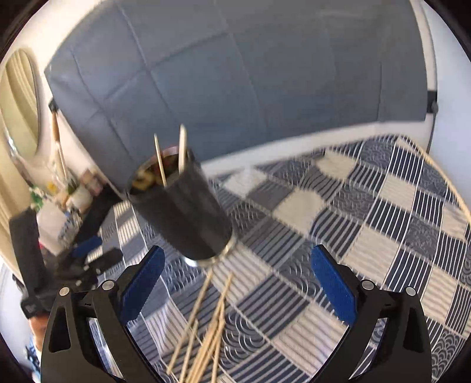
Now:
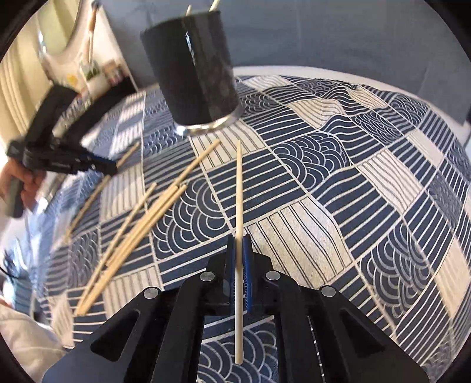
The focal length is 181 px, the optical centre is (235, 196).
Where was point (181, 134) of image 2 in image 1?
[194, 266]
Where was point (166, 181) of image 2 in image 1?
[205, 316]
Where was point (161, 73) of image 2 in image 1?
[162, 233]
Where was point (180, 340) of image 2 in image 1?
on the gripper
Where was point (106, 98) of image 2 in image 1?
[93, 210]
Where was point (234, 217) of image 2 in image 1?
[268, 333]
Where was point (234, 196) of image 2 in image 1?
[262, 319]
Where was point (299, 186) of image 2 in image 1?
[304, 298]
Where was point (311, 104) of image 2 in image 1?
[293, 204]
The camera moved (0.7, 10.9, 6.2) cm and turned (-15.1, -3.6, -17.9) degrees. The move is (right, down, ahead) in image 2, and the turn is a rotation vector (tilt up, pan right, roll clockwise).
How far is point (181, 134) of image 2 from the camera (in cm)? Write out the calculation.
In image 1: (194, 266)
Lens distortion: too large to triangulate
Estimated depth ≈ 24.3 cm
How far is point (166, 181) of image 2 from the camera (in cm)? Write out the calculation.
In image 1: (205, 316)
Lens distortion: too large to triangulate
Estimated depth ≈ 19.2 cm
